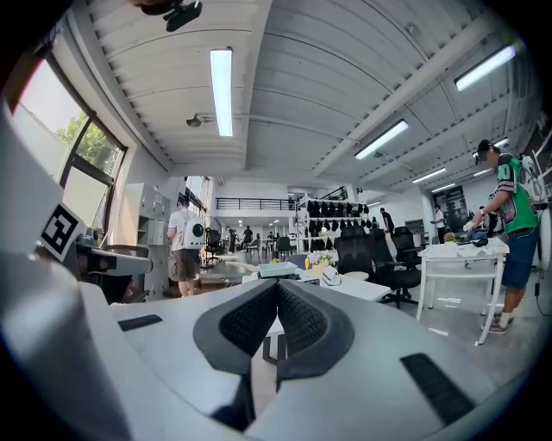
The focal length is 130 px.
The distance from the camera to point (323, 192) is 5.8 meters.
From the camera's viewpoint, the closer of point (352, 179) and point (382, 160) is point (382, 160).
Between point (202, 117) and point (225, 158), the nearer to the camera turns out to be point (202, 117).
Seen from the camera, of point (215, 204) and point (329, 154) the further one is point (215, 204).
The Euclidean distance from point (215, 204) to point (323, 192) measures 4.7 meters.
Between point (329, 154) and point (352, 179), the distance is 1.7 meters.
